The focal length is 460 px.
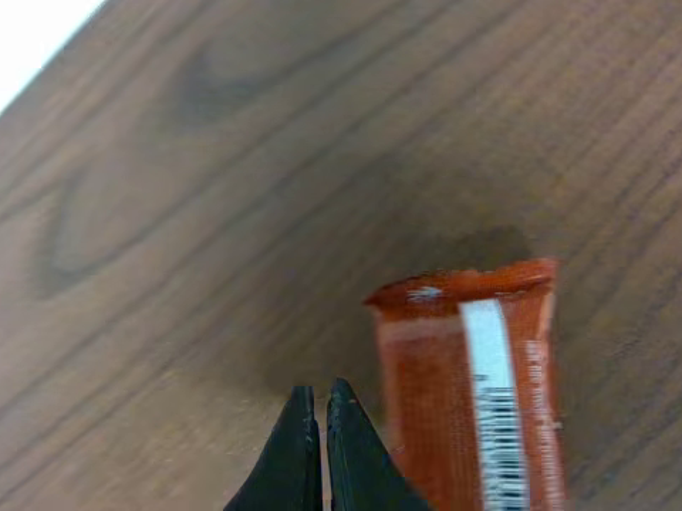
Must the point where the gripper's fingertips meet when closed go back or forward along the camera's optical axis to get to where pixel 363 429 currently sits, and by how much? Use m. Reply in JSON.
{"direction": "back", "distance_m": 0.022}

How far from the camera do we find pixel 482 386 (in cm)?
10.9

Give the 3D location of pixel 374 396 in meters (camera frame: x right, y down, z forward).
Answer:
(0.010, 0.043, 0.142)

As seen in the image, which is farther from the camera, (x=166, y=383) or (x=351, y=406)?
(x=166, y=383)

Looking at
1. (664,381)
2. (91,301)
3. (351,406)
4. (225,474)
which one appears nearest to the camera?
(351,406)

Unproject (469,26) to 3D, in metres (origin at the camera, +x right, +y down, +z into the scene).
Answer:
(0.044, -0.079, 0.160)

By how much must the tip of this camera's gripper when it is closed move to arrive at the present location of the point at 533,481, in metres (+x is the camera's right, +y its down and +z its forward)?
(0.049, 0.015, 0.009)

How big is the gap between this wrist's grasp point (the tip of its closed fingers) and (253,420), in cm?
6.4

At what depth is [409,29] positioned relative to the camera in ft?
0.545

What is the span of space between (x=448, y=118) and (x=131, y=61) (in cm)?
14.2

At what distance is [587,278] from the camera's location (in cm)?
13.5

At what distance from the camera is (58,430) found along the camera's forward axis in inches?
6.65

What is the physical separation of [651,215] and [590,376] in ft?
0.159

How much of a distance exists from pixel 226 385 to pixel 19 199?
0.446 feet

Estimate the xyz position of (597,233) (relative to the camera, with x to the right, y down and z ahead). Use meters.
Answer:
(0.073, -0.006, 0.137)

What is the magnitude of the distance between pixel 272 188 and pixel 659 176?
4.70 inches

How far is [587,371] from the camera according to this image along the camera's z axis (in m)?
0.130

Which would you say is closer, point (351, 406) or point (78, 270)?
point (351, 406)

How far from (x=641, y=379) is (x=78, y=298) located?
193 millimetres

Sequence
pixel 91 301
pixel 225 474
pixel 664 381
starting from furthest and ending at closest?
1. pixel 91 301
2. pixel 225 474
3. pixel 664 381

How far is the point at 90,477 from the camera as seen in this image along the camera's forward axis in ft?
0.529

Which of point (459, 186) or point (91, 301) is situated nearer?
point (459, 186)

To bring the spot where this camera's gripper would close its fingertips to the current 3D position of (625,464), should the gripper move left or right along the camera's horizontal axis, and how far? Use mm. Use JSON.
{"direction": "right", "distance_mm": 80}

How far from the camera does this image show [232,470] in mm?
149

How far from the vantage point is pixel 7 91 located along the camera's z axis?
0.697ft

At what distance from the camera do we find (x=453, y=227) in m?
0.147

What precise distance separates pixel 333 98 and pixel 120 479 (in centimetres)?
15.7
